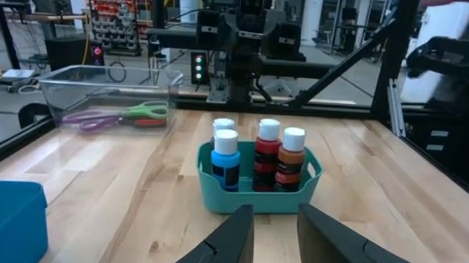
Q: In image terms, is the small teal bin near (x=3, y=206) left of the end effector?
[1] No [2] Yes
A: 2
